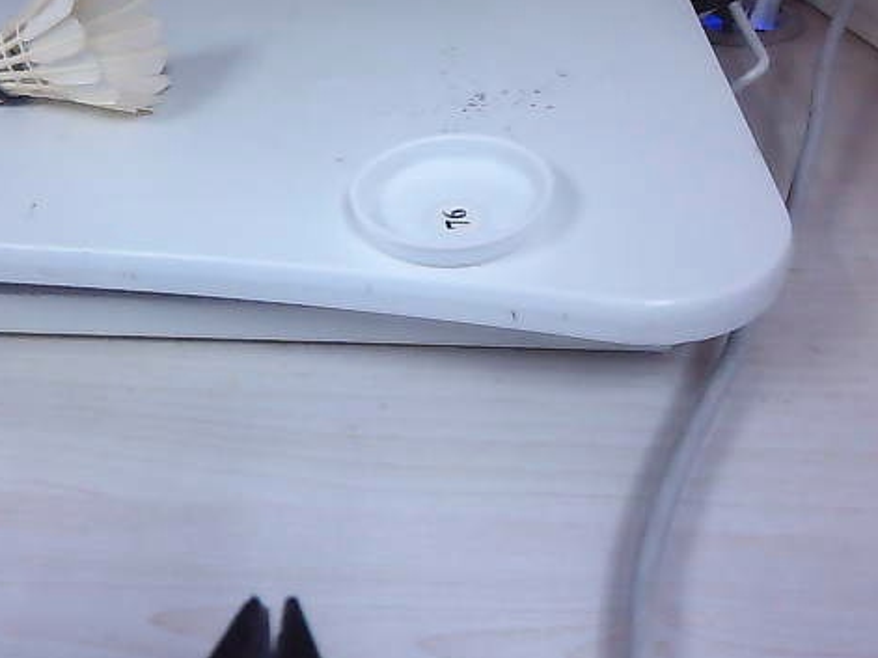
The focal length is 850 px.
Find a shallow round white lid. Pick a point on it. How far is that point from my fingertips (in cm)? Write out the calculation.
Where the fingertips would meet: at (278, 610), depth ~ 9.6 cm
Shallow round white lid: at (452, 198), depth ~ 29.4 cm
Ahead = object depth - fingertip depth = 29.4 - 9.6 = 19.8 cm
Right of the fingertips ~ 4.2 cm
Down from the fingertips ~ -6.6 cm
Total distance = sqrt(ahead**2 + right**2 + down**2) = sqrt(19.8**2 + 4.2**2 + (-6.6)**2) = 21.3 cm
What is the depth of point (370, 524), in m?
0.267
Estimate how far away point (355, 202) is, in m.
0.293
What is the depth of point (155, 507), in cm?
27.7
